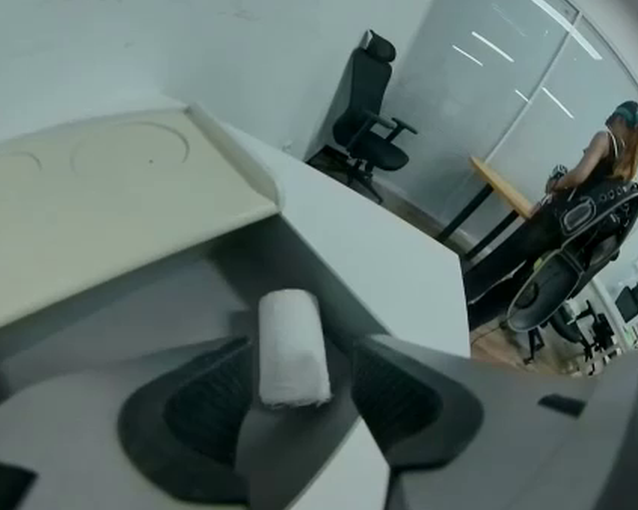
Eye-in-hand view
Is the spot at (x=392, y=39) nearer to the camera than the spot at (x=288, y=352), or the other way round?
The spot at (x=288, y=352)
Find a small white roll and give the pixel.
(x=293, y=347)
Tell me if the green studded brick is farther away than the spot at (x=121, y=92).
Not in frame
What's the depth of the spot at (x=397, y=195) in this frame? Use millimeters.
About 2054 mm
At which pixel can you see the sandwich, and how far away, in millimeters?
Not in view
